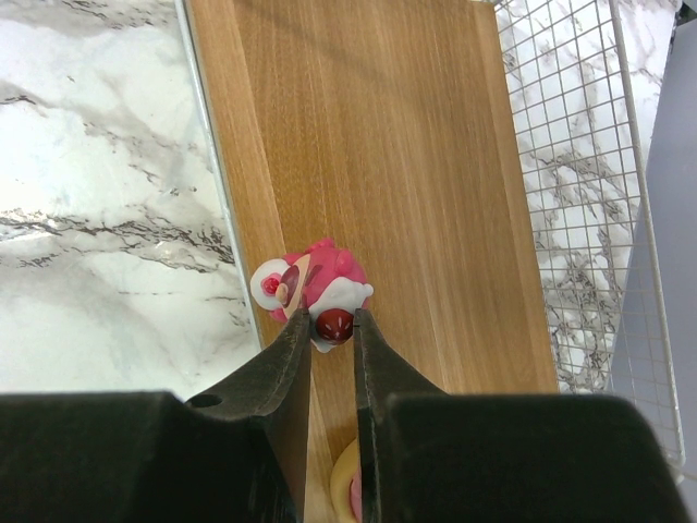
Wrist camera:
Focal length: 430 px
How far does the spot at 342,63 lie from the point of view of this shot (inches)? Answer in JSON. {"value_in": 8.7}
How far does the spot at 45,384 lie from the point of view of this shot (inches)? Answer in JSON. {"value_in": 6.7}
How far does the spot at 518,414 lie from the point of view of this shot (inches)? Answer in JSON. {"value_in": 1.3}
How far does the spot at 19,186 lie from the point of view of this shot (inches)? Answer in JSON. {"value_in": 6.6}
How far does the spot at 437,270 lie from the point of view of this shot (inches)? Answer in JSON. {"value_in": 9.7}
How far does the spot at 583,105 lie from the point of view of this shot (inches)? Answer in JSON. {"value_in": 13.1}
